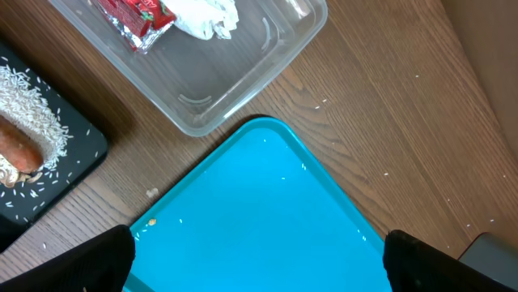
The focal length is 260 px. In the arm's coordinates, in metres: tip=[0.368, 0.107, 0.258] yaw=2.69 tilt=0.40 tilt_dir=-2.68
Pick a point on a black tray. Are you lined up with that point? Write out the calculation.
Black tray: at (87, 146)
Going straight down, the gripper lands at: (209, 145)
Gap right in the picture: about -0.139 m
Gap up in the picture: about 0.003 m
Picture right, in the arm's axes = (cos(yaw), sin(yaw)) = (cos(2.69), sin(2.69)) = (-0.900, 0.436)
Picture up, in the arm's axes = (-sin(yaw), cos(yaw)) = (-0.436, -0.900)
Move = gap right * picture right + gap up * picture up = -0.139 * (-0.900, 0.436) + 0.003 * (-0.436, -0.900) = (0.124, -0.063) m
New position = tip + move = (0.368, 0.107) + (0.124, -0.063) = (0.492, 0.044) m
Length of the move = sqrt(0.124^2 + (-0.063)^2) = 0.139 m
Lined up (within 0.02 m)? 0.139 >= 0.02, so no
